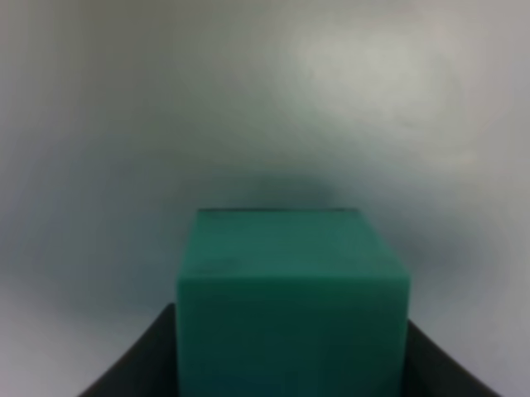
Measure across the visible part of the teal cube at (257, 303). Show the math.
Real size: about 4.2 cm
Endpoints: (177, 303), (408, 303)
Size in the image = 408 - 177 = 231 px
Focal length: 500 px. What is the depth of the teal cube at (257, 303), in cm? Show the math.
Depth = focal length * real size / size in the image = 500 * 4.2 / 231 = 9.1 cm
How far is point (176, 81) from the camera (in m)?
0.128
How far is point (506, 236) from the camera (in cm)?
14.4
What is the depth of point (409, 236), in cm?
14.4
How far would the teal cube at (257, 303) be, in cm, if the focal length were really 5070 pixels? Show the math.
Depth = focal length * real size / size in the image = 5070 * 4.2 / 231 = 92.2 cm
